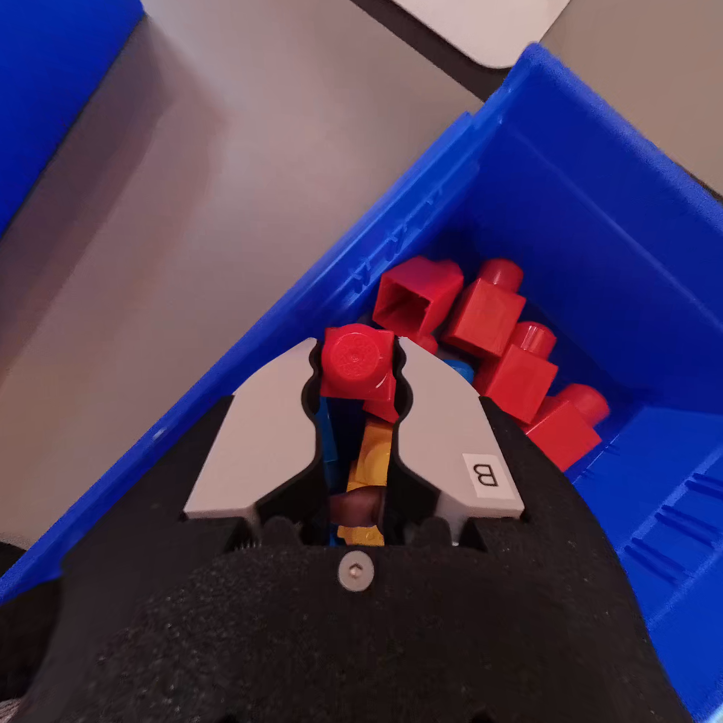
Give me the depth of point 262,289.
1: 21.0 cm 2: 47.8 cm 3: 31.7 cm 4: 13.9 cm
1
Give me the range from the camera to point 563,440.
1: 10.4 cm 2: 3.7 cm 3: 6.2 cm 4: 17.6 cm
4
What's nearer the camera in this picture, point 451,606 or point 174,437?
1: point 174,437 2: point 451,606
2
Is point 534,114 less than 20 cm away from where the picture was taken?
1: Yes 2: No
1
